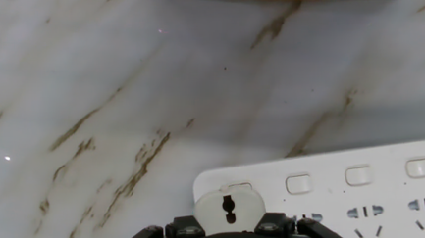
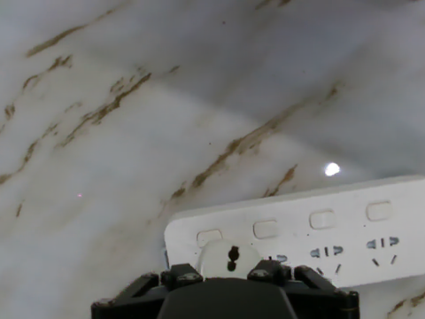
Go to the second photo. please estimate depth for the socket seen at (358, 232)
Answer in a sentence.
It's roughly 0.292 meters from the lens.

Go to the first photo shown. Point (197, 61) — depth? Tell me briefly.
Roughly 0.350 meters from the viewpoint.

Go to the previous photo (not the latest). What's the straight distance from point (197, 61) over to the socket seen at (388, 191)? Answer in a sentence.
They're about 0.171 meters apart.

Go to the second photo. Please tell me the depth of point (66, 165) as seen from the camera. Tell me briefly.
0.318 meters or so.

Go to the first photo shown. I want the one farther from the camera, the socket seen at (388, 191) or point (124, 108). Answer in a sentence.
I think point (124, 108).

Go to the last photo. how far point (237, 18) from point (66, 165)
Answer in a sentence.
That's roughly 0.174 meters.

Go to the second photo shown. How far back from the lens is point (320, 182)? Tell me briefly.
About 0.322 meters.

